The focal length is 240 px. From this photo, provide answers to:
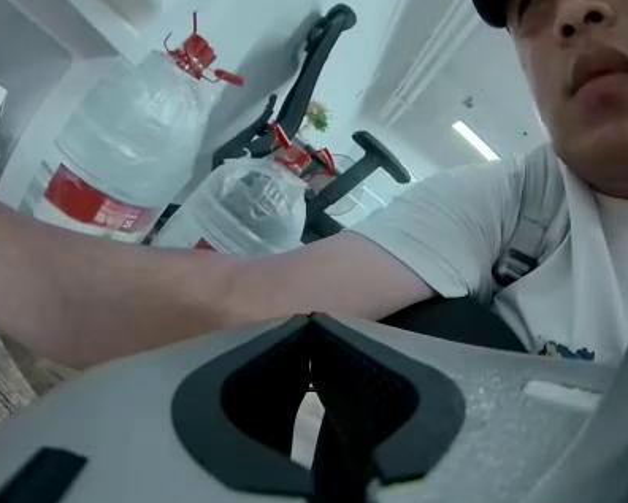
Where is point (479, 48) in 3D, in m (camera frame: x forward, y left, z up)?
(1.945, -2.149, 2.409)

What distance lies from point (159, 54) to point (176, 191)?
0.727 feet

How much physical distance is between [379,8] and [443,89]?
218.4cm

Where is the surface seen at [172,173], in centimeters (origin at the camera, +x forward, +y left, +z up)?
(32.2, 22.0, 11.1)

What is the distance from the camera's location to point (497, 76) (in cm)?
219.1

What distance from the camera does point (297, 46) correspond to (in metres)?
0.785

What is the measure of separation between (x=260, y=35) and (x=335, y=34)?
0.256 metres

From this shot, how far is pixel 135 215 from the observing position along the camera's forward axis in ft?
1.028

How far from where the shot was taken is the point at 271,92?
3.109ft

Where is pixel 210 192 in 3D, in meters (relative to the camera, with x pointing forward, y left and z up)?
(0.424, 0.199, 0.106)

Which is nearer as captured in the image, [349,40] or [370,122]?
[349,40]

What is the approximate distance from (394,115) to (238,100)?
378.6 cm

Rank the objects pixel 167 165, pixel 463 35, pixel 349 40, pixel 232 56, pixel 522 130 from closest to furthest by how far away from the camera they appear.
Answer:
pixel 167 165 → pixel 232 56 → pixel 349 40 → pixel 463 35 → pixel 522 130

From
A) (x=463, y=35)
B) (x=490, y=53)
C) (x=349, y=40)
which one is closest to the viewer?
(x=349, y=40)

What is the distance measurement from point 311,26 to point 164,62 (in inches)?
34.56

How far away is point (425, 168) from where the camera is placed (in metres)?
4.110

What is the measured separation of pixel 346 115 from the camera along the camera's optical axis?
292.7 centimetres

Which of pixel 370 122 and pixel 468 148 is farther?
pixel 370 122

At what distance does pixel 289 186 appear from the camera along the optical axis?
1.535 ft

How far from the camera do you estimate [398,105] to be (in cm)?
328.0

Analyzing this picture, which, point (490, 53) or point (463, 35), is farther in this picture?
point (490, 53)

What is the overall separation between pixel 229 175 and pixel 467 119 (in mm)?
4006

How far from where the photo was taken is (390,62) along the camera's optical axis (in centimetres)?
250.9
